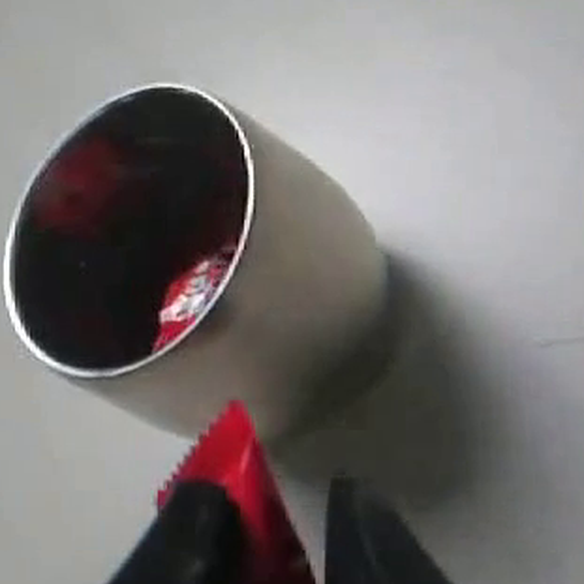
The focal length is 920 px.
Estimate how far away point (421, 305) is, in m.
0.239
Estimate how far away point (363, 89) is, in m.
0.273
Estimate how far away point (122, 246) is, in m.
0.233
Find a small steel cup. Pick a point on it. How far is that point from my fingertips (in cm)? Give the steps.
Where the fingertips would meet: pixel (278, 546), depth ≈ 12.0 cm
Small steel cup: pixel (295, 307), depth ≈ 19.2 cm
Forward = object depth − fingertip depth = 19.2 − 12.0 = 7.2 cm
Right of the fingertips ≈ 0.3 cm
Down from the fingertips ≈ -3.1 cm
Straight-line distance = √(forward² + right² + down²) = √(7.2² + 0.3² + (-3.1)²) = 7.8 cm
